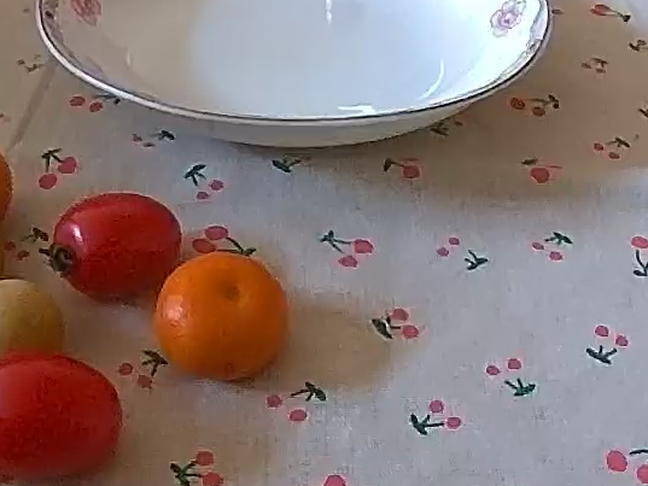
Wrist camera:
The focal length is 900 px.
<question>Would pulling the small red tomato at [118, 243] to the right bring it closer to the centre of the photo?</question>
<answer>yes</answer>
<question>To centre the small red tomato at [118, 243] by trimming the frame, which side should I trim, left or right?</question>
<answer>right</answer>
